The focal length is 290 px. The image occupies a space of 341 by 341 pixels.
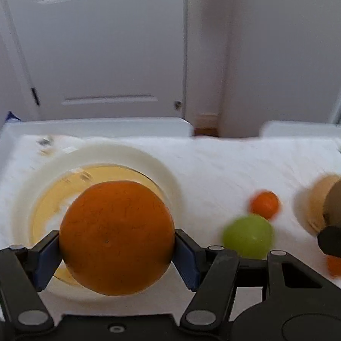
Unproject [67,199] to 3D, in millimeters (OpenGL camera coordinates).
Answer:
(-123, -35, -325)

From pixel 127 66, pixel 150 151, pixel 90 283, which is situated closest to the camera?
pixel 90 283

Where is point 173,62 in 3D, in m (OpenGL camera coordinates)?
(0.024, 0.488, -1.225)

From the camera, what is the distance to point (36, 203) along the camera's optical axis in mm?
315

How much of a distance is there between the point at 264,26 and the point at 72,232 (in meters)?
0.835

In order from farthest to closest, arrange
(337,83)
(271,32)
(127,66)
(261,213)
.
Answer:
(127,66), (271,32), (337,83), (261,213)

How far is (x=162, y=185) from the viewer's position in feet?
1.104

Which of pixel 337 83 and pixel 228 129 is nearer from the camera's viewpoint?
pixel 337 83

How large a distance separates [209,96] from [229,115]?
0.177 meters

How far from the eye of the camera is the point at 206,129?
1540 millimetres

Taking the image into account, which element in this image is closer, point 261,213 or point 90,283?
point 90,283

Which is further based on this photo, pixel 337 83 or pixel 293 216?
pixel 337 83

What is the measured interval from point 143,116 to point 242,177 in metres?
1.159

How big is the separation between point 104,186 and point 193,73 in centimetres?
124.0

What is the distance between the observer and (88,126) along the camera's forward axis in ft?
1.253

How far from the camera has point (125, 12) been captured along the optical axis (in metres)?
1.028

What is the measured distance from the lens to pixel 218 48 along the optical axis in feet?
3.873

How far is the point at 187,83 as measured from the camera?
131.6 cm

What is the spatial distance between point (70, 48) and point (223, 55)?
69.2 centimetres

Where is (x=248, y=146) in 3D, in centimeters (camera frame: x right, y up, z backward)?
(11.2, 3.4, -40.0)

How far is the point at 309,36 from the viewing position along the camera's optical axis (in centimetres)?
50.7

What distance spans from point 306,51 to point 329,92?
125 millimetres

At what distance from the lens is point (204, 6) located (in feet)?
3.349
